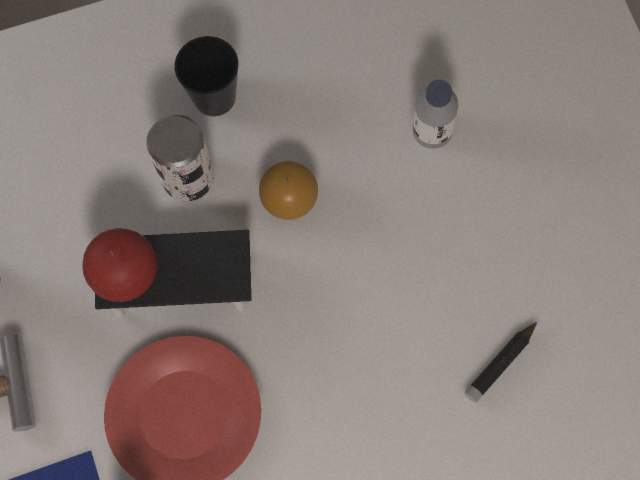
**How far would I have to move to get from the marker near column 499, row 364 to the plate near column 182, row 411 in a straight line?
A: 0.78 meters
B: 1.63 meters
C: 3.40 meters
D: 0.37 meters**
D

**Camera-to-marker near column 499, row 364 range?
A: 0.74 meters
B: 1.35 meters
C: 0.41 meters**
B

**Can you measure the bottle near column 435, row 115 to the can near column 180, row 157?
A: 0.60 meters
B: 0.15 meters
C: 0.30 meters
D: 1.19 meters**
C

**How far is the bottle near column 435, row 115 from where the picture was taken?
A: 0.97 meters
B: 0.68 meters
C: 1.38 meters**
C

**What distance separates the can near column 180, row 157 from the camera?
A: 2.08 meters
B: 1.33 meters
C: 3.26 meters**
B

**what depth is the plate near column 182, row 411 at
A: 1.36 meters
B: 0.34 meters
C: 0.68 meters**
A

